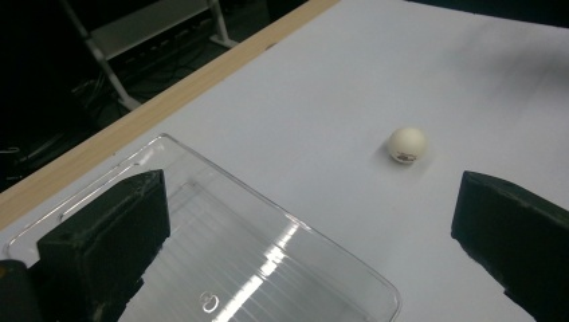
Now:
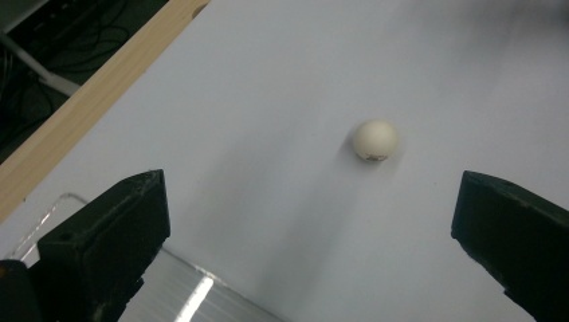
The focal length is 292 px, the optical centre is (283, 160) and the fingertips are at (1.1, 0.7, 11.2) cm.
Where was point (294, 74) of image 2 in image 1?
[344, 94]
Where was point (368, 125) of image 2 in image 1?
[402, 130]
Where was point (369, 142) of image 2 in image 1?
[401, 142]
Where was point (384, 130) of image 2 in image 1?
[415, 134]
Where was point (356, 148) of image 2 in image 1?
[389, 149]
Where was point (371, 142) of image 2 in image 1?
[402, 142]
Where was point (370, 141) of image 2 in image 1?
[402, 141]
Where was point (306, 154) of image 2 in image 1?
[346, 152]
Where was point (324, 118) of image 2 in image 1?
[364, 128]
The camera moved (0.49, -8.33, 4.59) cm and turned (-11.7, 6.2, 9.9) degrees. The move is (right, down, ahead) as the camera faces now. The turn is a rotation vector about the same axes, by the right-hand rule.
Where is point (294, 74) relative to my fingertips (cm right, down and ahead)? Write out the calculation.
Match in image 1: (344, 94)
Lens distortion: small
With the camera's turn undone = (344, 94) rotated by (11.7, -6.2, -9.9) degrees = (297, 22)
Parallax in y = 22 - 74 = -52 px
Pixels from centre = 22 - 160 = -138 px
Depth = (focal length · move down - pixels from centre · move ahead) / parallax = (292 · (-8.33) - (-138) · 4.59) / (-52) = (-2432.36 - (-633.42)) / (-52) = -1798.94 / (-52) = 34.6 cm
Right of the camera = (x - centre x) · depth / focal length = (294 - 283) · 34.6 / 292 = 1.3 cm
Down from the camera = (y - centre y) · depth / focal length = (74 - 160) · 34.6 / 292 = -10.2 cm
From the fingertips = (right, down, depth) - fingertips = (1.3, -10.2, 34.6) - (1.1, 0.7, 11.2) = (0.2, -10.9, 23.4) cm
Would closing now pinch that exact spot? no
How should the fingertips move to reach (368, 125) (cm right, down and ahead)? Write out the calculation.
Match in image 1: (402, 130)
Lens distortion: small
With the camera's turn undone = (402, 130) rotated by (11.7, -6.2, -9.9) degrees = (359, 52)
Parallax in y = 52 - 125 = -73 px
Pixels from centre = 52 - 160 = -108 px
Depth = (focal length · move down - pixels from centre · move ahead) / parallax = (292 · (-8.33) - (-108) · 4.59) / (-73) = (-2432.36 - (-495.72)) / (-73) = -1936.64 / (-73) = 26.5 cm
Right of the camera = (x - centre x) · depth / focal length = (368 - 283) · 26.5 / 292 = 7.7 cm
Down from the camera = (y - centre y) · depth / focal length = (125 - 160) · 26.5 / 292 = -3.2 cm
From the fingertips = (right, down, depth) - fingertips = (7.7, -3.2, 26.5) - (1.1, 0.7, 11.2) = (6.6, -3.9, 15.3) cm
Would closing now pinch that exact spot? no
